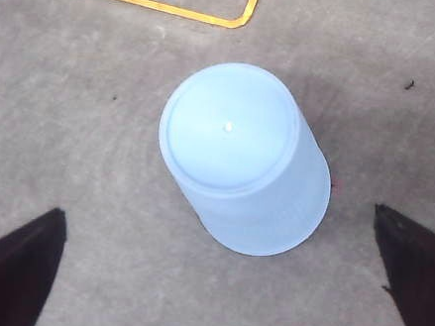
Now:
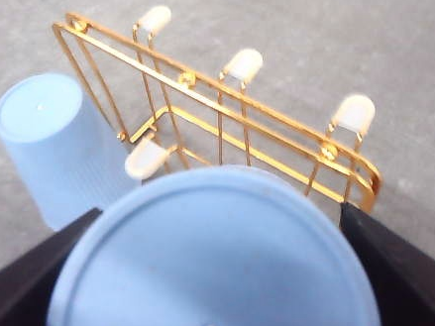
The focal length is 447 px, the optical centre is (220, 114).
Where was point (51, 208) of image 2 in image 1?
out of view
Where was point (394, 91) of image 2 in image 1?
out of view
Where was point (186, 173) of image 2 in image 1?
moved
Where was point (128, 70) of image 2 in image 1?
out of view
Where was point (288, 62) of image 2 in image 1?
out of view
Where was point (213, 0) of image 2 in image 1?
out of view
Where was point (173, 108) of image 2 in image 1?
out of view
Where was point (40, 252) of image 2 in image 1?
on the gripper
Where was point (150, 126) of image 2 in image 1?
out of view
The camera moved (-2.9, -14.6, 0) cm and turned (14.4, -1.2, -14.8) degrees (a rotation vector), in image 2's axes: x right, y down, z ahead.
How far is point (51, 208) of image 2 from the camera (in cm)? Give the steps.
Match in image 1: out of view, so can't triangulate
Estimated depth ~ 31.7 cm
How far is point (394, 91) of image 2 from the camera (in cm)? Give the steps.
Match in image 1: out of view, so can't triangulate
Estimated depth ~ 44.8 cm
